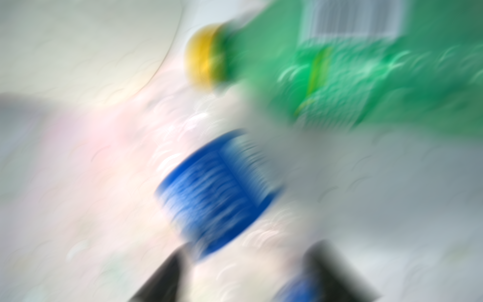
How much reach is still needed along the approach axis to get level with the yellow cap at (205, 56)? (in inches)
1.9
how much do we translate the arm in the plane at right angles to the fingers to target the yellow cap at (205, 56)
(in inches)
0.8 left; 3.6 up
